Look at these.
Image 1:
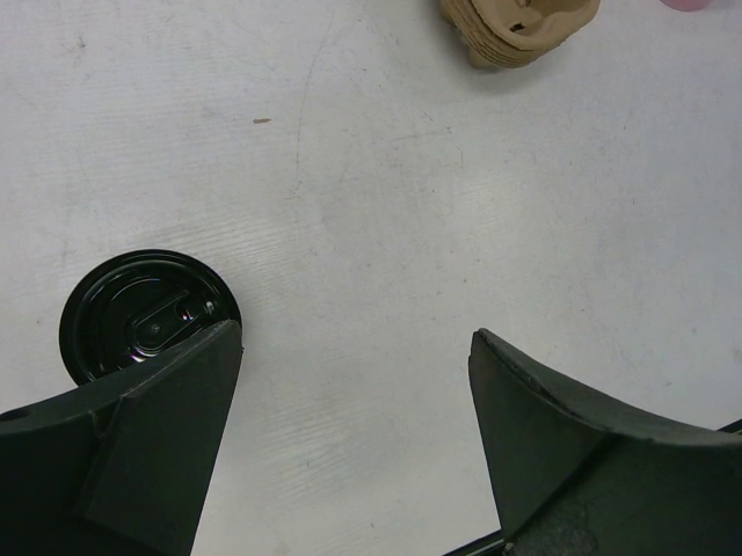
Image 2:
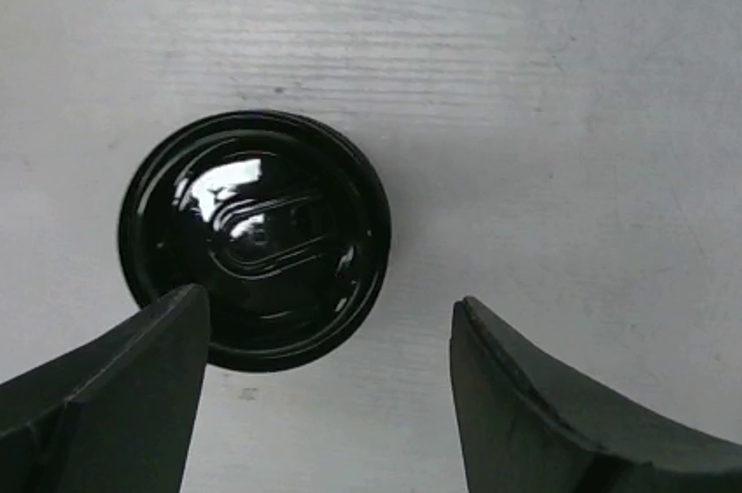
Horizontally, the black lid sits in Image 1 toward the left.
